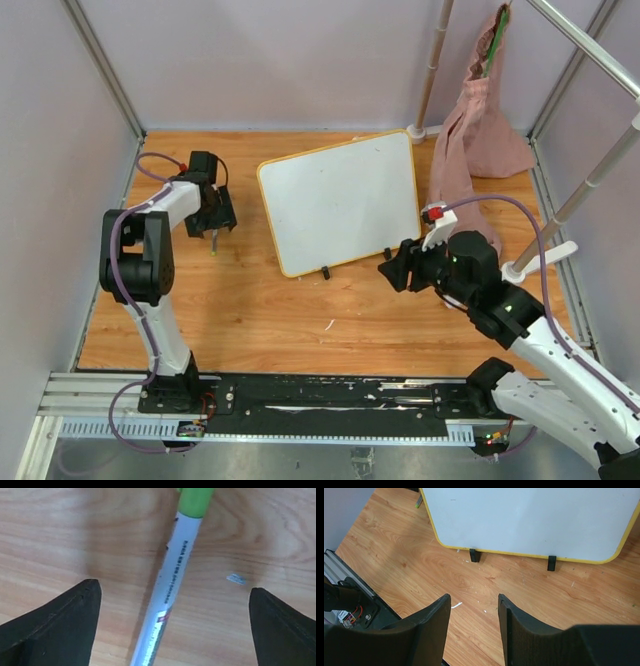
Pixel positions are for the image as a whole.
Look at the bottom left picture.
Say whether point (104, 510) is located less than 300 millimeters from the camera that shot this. yes
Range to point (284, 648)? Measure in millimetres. 98
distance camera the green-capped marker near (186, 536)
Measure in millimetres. 133
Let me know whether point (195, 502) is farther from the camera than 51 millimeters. yes
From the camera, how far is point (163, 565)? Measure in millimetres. 142
